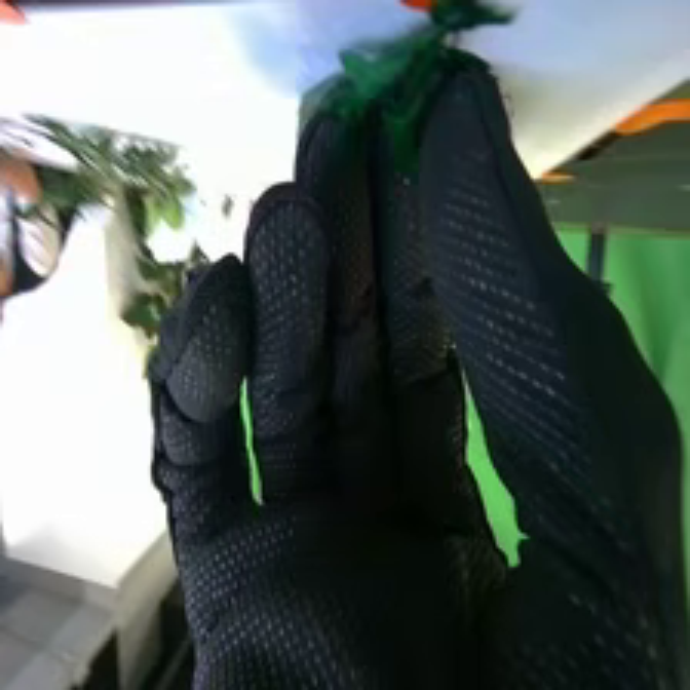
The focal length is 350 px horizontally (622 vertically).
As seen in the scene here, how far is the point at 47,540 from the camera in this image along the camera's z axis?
2.822 meters

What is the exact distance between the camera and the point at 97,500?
276.5cm

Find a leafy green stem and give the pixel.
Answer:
(371,78)

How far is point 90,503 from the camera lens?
2.770 metres

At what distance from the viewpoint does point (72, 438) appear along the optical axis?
2.752 m

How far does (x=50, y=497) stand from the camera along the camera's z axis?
279.5cm

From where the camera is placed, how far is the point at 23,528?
2.836m

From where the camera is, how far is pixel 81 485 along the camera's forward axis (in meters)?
2.766

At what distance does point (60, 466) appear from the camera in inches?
109.16
